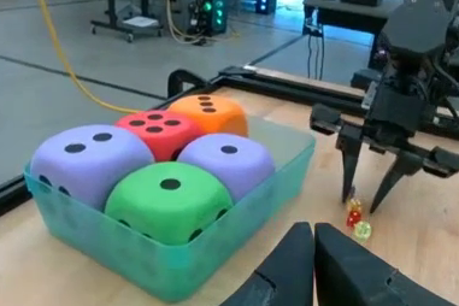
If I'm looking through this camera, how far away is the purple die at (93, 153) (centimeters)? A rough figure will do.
32 cm
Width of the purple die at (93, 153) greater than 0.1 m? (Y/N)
N
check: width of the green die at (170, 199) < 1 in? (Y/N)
N
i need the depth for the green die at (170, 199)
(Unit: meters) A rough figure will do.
0.30 m
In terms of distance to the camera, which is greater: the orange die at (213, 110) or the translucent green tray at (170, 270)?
The orange die
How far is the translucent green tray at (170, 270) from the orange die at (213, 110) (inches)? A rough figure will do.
9 in
